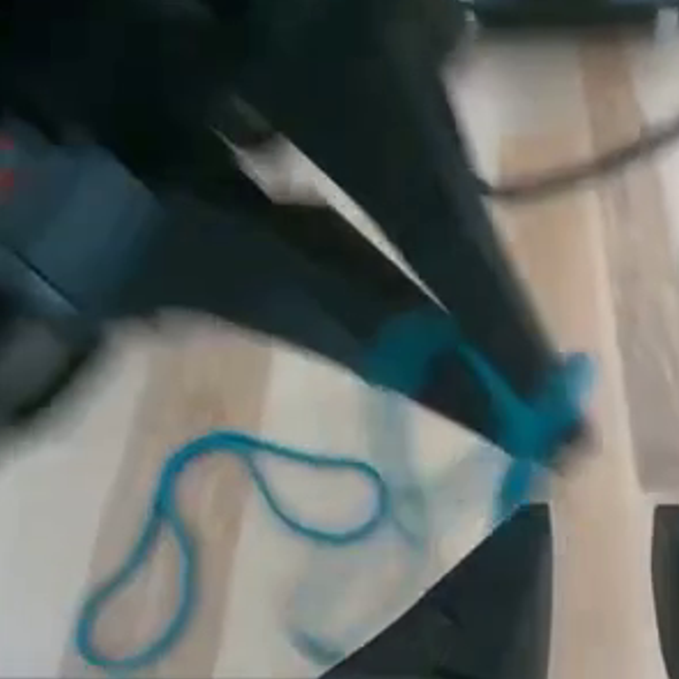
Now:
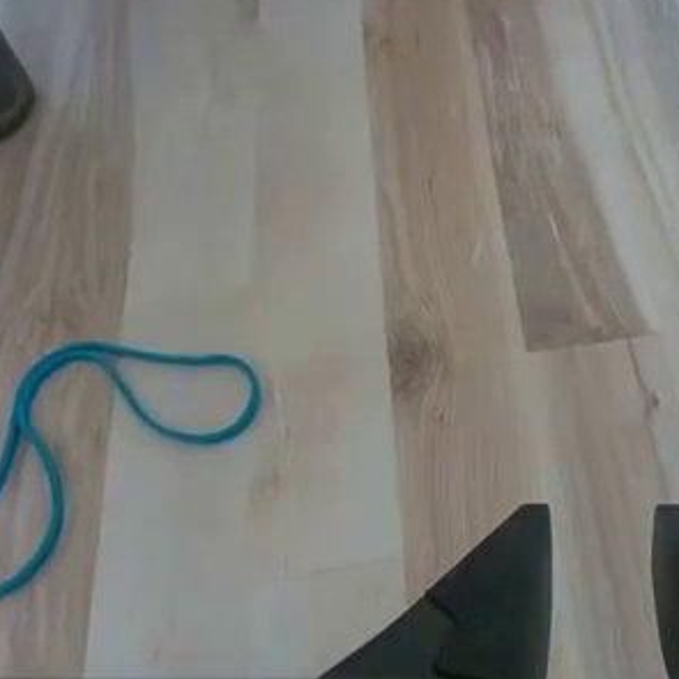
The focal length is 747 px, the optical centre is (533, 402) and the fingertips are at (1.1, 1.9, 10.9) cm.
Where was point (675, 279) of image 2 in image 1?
out of view
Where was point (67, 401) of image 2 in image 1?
[207, 485]
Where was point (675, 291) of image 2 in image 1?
out of view
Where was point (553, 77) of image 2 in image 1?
[671, 231]
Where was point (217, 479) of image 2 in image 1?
[342, 579]
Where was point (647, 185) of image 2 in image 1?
out of view
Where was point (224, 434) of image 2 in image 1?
[350, 535]
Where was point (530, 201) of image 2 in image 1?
[647, 345]
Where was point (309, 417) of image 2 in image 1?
[436, 532]
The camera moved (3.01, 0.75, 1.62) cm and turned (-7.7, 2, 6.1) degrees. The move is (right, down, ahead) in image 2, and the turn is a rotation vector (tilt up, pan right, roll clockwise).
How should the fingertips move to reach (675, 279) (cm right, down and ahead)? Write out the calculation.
Match in image 1: out of view, so can't triangulate
Depth by eye ≈ 24.8 cm
Right of the camera = (x - centre x) * depth / focal length = (675 - 533) * 24.8 / 747 = 4.7 cm
Down from the camera = (y - centre y) * depth / focal length = (279 - 402) * 24.8 / 747 = -4.1 cm
From the fingertips = (right, down, depth) - fingertips = (4.7, -4.1, 24.8) - (1.1, 1.9, 10.9) = (3.6, -6.0, 13.9) cm
Would the fingertips close on that exact spot? no
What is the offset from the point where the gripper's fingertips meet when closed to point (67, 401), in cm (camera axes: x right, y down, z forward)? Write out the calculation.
Match in image 1: (207, 485)
Lens distortion: small
With the camera's turn undone = (207, 485) rotated by (7.7, -2, -6.1) degrees = (184, 421)
Disparity in x = 184 - 67 = 117 px
Pixels from centre = 184 - 533 = -349 px
Depth = (focal length * move right - pixels from centre * move ahead) / disparity = (747 * 3.01 - (-349) * 1.62) / 117 = (2248.47 - (-565.38)) / 117 = 2813.85 / 117 = 24.1 cm
Right of the camera ≈ -15.2 cm
Down from the camera ≈ 0.0 cm
From the fingertips = (right, down, depth) - fingertips = (-15.2, 0.0, 24.1) - (1.1, 1.9, 10.9) = (-16.3, -1.9, 13.2) cm
Would the fingertips close on that exact spot? no
